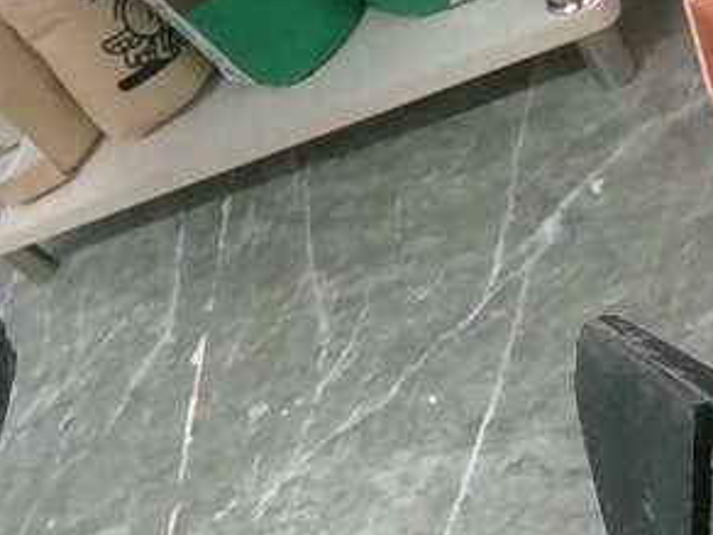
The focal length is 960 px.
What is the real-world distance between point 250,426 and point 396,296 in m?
0.110

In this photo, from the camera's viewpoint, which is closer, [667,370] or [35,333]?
[667,370]

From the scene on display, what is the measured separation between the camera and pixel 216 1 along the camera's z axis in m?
0.540

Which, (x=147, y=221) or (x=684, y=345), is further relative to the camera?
(x=147, y=221)

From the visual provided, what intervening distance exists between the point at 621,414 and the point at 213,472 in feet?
1.424

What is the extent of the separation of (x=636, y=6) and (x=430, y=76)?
0.451 ft

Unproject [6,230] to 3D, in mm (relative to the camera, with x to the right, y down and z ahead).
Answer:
(-256, -27, 692)

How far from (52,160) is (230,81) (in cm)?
14.7

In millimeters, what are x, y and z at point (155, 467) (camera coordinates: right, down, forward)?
(-119, 117, 568)

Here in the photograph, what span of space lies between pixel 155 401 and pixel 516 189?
25.8 centimetres

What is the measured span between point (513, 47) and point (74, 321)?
1.245 feet

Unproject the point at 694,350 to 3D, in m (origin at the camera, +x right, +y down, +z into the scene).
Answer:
(0.148, 0.036, 0.427)

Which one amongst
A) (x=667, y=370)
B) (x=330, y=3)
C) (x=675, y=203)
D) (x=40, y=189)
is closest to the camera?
(x=667, y=370)

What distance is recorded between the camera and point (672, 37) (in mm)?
537

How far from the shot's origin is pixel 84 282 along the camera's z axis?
71.8 cm

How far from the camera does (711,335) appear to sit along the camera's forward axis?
427 mm

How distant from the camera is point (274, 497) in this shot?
508 millimetres

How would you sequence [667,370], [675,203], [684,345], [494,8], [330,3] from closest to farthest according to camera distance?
[667,370] → [684,345] → [675,203] → [494,8] → [330,3]

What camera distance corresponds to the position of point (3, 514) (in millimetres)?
619

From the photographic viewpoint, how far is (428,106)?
61.7cm

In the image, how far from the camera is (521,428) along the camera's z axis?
0.452 m

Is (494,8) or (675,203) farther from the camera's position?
(494,8)

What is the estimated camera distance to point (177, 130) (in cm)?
63.9
